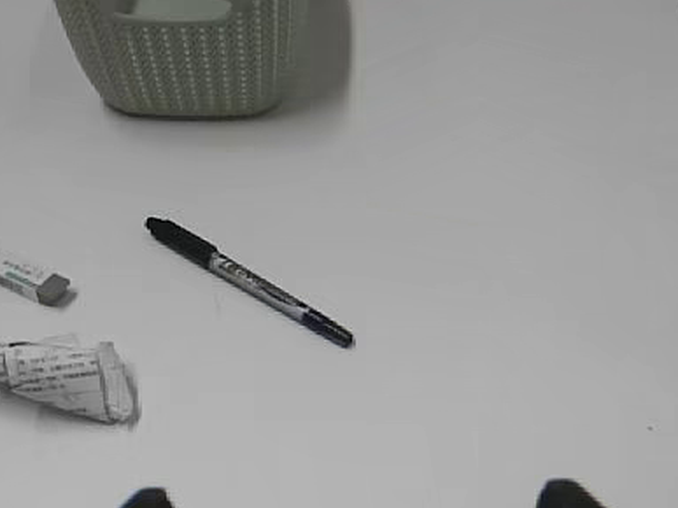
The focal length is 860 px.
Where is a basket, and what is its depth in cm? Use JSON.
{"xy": [165, 49], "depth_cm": 48.8}
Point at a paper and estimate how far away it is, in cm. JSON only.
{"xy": [60, 373], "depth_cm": 38.6}
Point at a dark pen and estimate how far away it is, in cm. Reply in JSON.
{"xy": [169, 233], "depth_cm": 47.2}
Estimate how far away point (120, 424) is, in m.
0.41
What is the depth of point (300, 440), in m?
0.40
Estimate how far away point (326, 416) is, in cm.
41.2
